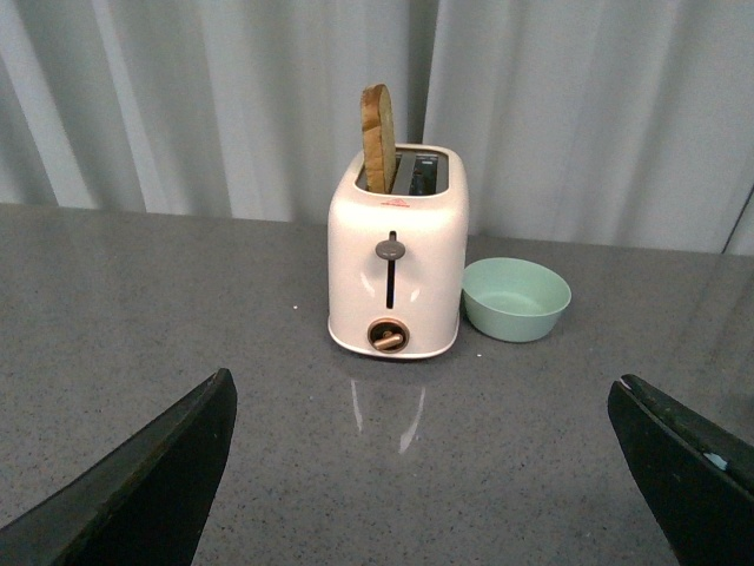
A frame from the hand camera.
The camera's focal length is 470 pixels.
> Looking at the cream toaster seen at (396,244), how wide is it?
12.1 centimeters
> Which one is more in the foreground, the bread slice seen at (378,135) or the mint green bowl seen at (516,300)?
the bread slice
